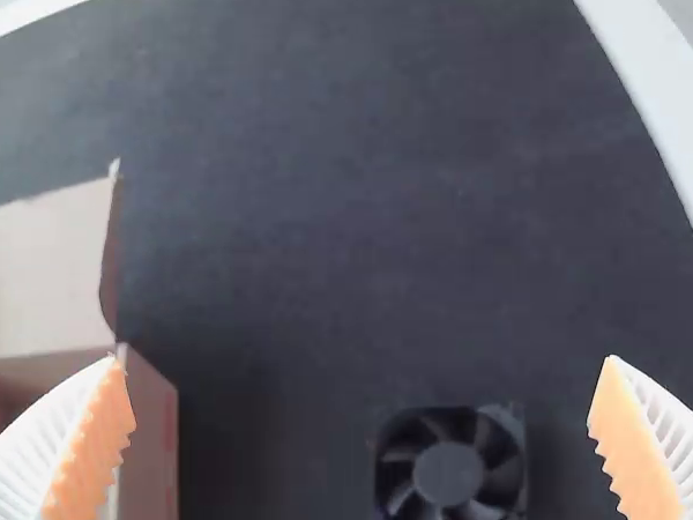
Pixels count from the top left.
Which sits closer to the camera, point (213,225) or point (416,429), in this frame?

Point (416,429) is nearer.

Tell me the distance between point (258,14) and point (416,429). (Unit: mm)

I get 545 mm.

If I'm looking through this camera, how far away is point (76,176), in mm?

That's 605 mm.

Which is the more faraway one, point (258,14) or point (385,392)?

The more distant is point (258,14).

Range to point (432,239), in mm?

Around 484 mm.

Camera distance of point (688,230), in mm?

Roughly 450 mm.

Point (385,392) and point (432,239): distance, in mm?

approx 128 mm

